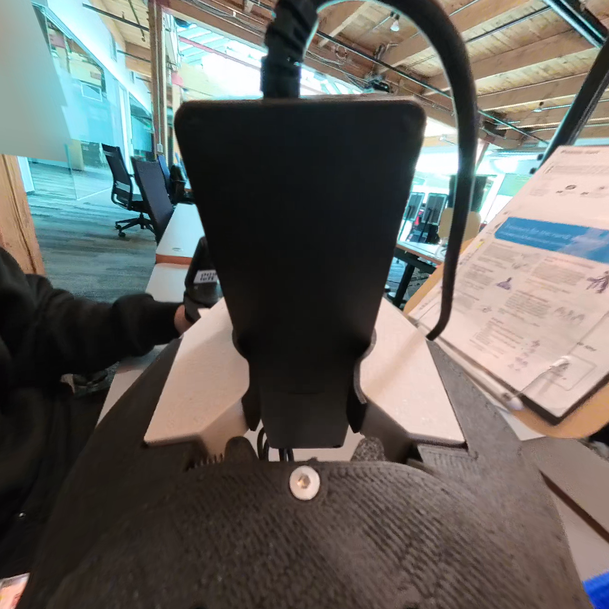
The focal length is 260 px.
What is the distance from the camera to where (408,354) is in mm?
84

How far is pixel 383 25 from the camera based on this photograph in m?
3.957

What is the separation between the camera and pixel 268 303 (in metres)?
0.076

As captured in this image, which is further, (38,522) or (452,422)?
(38,522)

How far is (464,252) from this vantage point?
1.760 feet

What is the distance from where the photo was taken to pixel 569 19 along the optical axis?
2552 millimetres

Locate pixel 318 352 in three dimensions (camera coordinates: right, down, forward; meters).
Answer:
(0.005, 0.017, 0.089)

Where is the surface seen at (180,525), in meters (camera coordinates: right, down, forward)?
(-0.021, 0.038, 0.044)

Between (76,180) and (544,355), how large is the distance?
21.490 feet

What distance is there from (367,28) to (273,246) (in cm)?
607.6

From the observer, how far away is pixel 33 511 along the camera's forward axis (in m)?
0.276

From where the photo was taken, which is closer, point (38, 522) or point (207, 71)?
point (38, 522)

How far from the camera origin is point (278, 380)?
0.321 ft

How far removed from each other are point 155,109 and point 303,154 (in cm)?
572.1

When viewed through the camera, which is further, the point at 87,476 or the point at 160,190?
the point at 160,190

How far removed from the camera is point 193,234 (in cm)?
112.7

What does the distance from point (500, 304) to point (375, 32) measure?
5.851 metres

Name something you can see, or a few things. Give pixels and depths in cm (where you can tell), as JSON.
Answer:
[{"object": "thick black cable", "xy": [461, 132]}, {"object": "tilted stand", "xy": [527, 296], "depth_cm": 41.7}, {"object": "flat black plastic hub", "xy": [299, 230], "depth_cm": 6.3}]
